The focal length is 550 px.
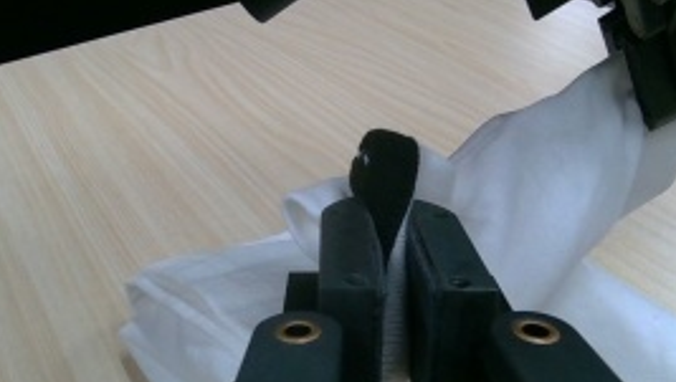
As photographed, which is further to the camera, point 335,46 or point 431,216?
point 335,46

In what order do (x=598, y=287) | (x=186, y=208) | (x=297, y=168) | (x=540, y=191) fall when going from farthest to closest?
(x=297, y=168) > (x=186, y=208) > (x=598, y=287) > (x=540, y=191)

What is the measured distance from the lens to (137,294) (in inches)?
9.04

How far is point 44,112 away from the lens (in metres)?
0.345

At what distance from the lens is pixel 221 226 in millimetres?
268

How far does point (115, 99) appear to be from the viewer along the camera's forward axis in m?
0.358

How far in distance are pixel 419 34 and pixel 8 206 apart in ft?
1.026

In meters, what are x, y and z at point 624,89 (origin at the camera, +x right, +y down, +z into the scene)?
(0.095, -0.034, 0.185)

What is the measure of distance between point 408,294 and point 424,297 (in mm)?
12

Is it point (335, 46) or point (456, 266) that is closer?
point (456, 266)

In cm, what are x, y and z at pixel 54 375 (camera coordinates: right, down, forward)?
(-10.8, 7.0, 20.4)

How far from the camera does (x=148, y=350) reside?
0.212 meters

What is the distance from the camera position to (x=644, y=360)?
0.685 feet

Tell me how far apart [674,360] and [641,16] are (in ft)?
0.439

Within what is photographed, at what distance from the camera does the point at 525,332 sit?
0.073 metres

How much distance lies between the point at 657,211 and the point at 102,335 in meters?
0.270

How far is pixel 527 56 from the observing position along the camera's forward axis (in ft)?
1.352
